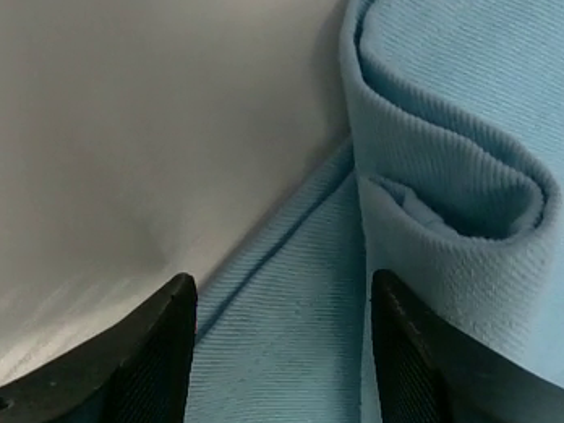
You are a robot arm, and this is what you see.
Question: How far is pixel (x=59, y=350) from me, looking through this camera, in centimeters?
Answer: 15.0 cm.

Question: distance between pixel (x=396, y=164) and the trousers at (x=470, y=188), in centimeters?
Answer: 1.9 cm.

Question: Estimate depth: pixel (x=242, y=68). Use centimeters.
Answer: 15.1 cm.

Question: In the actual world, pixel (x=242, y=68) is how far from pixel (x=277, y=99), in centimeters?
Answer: 1.3 cm.

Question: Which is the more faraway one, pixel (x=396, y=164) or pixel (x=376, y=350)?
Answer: Pixel (x=396, y=164).

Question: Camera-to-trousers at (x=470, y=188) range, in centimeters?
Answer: 15.4 cm.

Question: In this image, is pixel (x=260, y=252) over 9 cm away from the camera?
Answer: Yes.

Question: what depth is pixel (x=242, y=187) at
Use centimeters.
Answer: 16.0 cm.

